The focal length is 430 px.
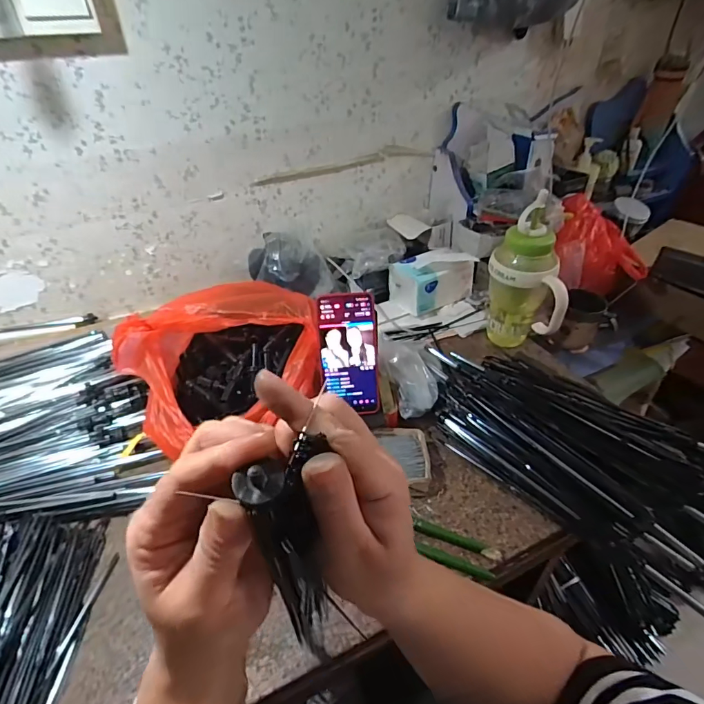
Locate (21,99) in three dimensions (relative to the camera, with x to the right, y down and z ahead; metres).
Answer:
(-0.445, -0.341, 0.581)

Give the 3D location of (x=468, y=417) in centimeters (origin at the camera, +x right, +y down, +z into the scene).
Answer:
(17.0, 9.6, 62.6)

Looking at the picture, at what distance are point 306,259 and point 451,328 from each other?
12.06 inches

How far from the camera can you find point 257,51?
67.1cm

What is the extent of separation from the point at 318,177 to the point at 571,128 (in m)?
0.635

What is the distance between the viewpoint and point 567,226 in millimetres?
918

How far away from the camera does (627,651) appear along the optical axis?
3.294 feet

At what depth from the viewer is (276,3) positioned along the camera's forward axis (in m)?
0.649

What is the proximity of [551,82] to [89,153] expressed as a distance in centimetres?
94.2

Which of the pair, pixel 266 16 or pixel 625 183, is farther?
pixel 625 183

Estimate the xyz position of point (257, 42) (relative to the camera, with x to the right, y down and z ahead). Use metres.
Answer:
(-0.146, -0.475, 0.662)

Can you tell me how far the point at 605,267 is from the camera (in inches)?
35.47

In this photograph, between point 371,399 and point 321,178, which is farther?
point 321,178

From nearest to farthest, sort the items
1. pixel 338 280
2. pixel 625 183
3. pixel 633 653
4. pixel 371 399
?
1. pixel 371 399
2. pixel 338 280
3. pixel 633 653
4. pixel 625 183

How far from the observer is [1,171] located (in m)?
0.618

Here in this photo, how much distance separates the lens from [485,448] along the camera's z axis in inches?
23.71

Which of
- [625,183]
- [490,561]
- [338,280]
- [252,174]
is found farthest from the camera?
[625,183]

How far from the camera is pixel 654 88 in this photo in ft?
3.551

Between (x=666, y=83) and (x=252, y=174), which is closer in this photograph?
(x=252, y=174)

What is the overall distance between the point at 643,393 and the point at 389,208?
37.67 inches

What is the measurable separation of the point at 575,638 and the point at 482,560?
195mm

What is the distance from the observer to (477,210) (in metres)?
0.880

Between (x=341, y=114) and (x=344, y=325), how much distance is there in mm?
458
